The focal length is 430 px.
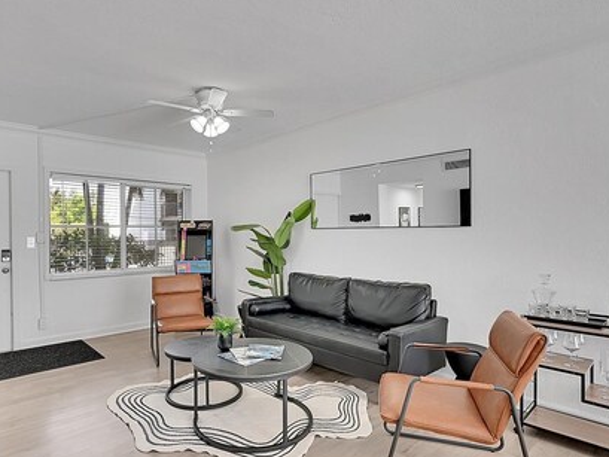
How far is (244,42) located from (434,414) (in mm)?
2420

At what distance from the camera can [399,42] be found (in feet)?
9.38

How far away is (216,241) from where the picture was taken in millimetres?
6222

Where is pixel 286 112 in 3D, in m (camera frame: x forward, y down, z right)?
(4.31, -1.17, -0.20)

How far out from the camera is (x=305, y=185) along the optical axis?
491cm

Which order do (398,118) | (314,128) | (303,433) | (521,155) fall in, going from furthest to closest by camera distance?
(314,128) → (398,118) → (521,155) → (303,433)

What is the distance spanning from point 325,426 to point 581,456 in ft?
4.85

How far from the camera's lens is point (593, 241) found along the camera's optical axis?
2.97 meters

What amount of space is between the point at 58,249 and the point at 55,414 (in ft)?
8.46

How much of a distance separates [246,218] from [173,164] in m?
1.34

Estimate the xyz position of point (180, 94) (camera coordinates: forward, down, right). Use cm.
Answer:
(363, -116, -108)

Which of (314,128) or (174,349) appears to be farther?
(314,128)

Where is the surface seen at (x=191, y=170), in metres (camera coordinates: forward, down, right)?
(6.18, -0.85, -1.69)

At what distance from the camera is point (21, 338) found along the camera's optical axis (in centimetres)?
449

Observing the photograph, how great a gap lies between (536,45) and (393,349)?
2248mm

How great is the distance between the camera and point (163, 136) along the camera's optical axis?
5.11m

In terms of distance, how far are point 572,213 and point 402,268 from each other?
142 cm

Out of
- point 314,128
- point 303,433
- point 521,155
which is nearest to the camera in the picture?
point 303,433

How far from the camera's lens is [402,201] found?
4019 millimetres

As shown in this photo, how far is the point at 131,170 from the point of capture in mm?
5464

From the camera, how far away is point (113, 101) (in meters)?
3.78

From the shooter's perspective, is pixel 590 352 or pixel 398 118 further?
pixel 398 118

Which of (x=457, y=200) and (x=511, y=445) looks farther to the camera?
(x=457, y=200)
